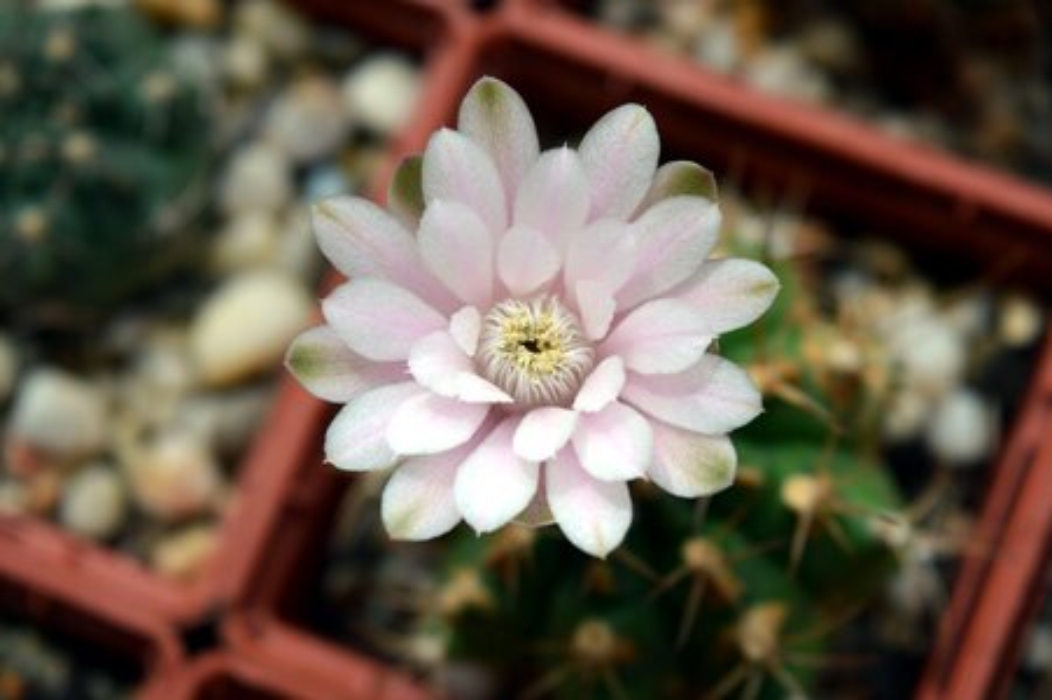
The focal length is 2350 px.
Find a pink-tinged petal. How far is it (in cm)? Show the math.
Position in the image: (698, 395)
Edges: (621, 393), (761, 400)
Size in the image = sqrt((761 - 621)^2 + (400 - 393)^2) = 140 px
Actual size ≈ 1.3 cm
Distance = focal length * actual size / size in the image = 2350 * 1.3 / 140 = 21.8 cm
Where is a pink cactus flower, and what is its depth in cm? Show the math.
Position in the image: (530, 330)
Edges: (302, 381), (768, 274)
Size in the image = sqrt((768 - 302)^2 + (381 - 274)^2) = 478 px
Actual size ≈ 4.4 cm
Distance = focal length * actual size / size in the image = 2350 * 4.4 / 478 = 21.6 cm
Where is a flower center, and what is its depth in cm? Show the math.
Position in the image: (535, 351)
Edges: (486, 316), (579, 386)
Size in the image = sqrt((579 - 486)^2 + (386 - 316)^2) = 116 px
Actual size ≈ 1.1 cm
Distance = focal length * actual size / size in the image = 2350 * 1.1 / 116 = 22.3 cm
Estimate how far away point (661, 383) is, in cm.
21.6
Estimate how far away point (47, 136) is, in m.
0.309
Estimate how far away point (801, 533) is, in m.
0.255
